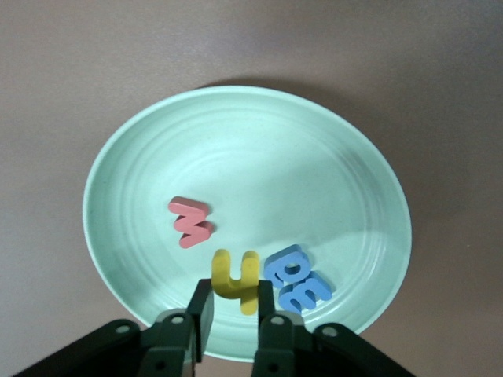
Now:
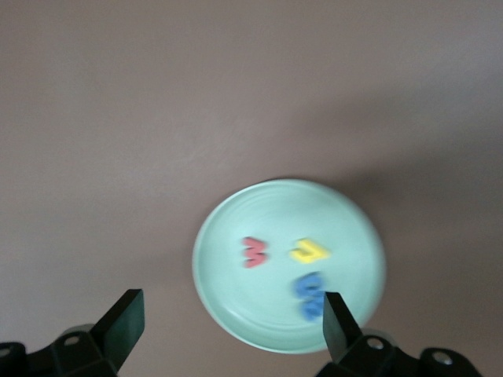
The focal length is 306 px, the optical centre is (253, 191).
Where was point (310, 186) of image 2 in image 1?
[276, 94]
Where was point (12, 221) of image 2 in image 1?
out of view
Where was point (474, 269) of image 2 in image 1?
out of view
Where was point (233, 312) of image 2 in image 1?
hidden
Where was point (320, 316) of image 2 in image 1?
[312, 310]
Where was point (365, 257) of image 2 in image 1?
[389, 220]
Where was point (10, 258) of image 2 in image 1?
out of view
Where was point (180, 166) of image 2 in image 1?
[30, 78]
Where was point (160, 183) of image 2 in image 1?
[7, 115]
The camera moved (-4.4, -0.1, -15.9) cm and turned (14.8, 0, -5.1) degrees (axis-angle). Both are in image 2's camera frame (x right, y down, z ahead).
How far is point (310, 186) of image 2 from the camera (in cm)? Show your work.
Match in image 1: (276, 94)
Lens distortion: small
Without the rotation = (276, 94) rotated by (-14.8, 0, 5.1) degrees = (280, 178)
Parallax in x = 280 - 310 = -30 px
Pixels from centre = 280 - 253 = 27 px
Depth = (focal length × move right - pixels from centre × move ahead) / parallax = (306 × (-4.4) - 27 × (-15.9)) / (-30) = (-1346.4 - (-429.3)) / (-30) = -917.1 / (-30) = 30.6 cm
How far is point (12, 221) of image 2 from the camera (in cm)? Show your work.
Match in image 1: out of view, so can't triangulate
Depth by eye ≈ 39.7 cm
